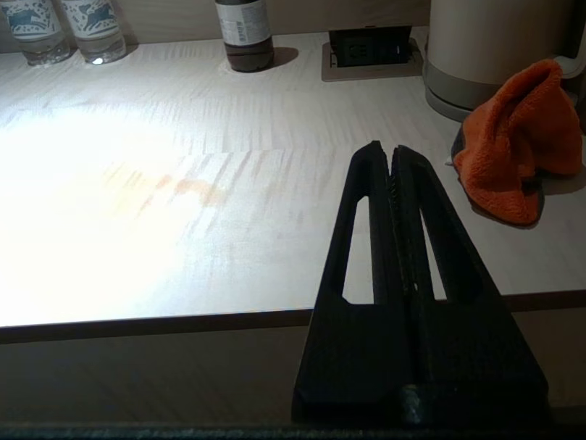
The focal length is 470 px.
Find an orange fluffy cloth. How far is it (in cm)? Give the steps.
Location: (519, 138)
Endpoints: (471, 199), (569, 101)
Span in pixels = sqrt((569 - 471)^2 + (199 - 101)^2) = 139 px
Physical span: about 10.7 cm
Distance = focal length * physical span / span in pixels = 470 * 10.7 / 139 = 36.2 cm
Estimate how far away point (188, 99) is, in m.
0.577
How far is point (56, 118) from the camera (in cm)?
55.5
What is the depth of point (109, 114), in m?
0.556
